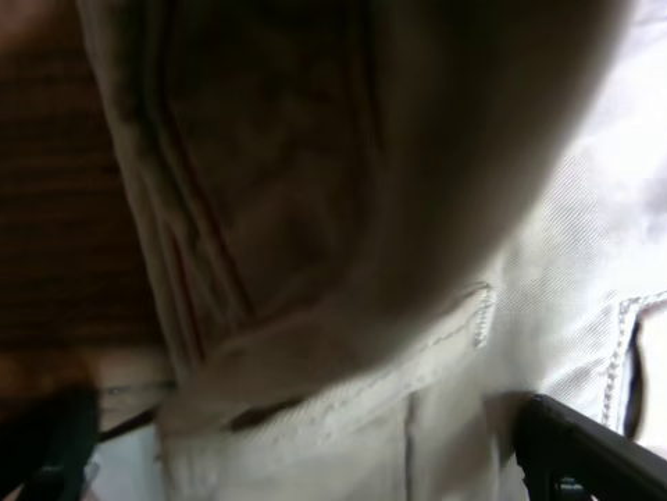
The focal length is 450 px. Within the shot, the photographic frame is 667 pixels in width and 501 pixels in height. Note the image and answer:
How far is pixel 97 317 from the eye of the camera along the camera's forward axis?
0.303ft

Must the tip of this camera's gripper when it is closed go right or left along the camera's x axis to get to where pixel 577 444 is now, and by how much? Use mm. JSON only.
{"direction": "right", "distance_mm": 47}

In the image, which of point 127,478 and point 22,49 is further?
point 127,478

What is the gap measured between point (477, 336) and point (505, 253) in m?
0.018

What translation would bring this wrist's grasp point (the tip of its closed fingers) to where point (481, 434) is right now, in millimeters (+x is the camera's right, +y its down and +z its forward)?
(39, 7, 8)

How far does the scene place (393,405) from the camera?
0.097 m

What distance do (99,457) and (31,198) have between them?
59mm

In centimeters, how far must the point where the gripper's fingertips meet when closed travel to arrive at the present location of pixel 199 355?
2.6

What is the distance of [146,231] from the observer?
9.0 cm

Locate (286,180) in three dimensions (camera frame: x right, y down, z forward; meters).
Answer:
(-0.009, -0.014, 0.090)

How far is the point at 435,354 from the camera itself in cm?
9.6

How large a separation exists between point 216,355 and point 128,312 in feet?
0.069

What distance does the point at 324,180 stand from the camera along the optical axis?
0.297ft

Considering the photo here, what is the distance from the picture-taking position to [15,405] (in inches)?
3.57

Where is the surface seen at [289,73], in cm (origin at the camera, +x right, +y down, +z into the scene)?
(-0.8, -3.4, 8.6)

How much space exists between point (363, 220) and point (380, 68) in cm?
2.9

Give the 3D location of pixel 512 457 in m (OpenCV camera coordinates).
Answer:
(0.040, 0.047, 0.104)

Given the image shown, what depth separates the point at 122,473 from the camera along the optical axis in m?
0.101

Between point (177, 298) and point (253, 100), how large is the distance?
0.141 feet

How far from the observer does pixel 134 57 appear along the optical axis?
8.1 centimetres

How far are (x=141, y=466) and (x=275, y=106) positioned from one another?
0.086 meters

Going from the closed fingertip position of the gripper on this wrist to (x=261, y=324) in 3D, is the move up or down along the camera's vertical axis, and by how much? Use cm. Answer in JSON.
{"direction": "up", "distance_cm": 1.9}

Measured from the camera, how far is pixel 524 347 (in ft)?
0.328

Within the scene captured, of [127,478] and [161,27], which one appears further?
[127,478]
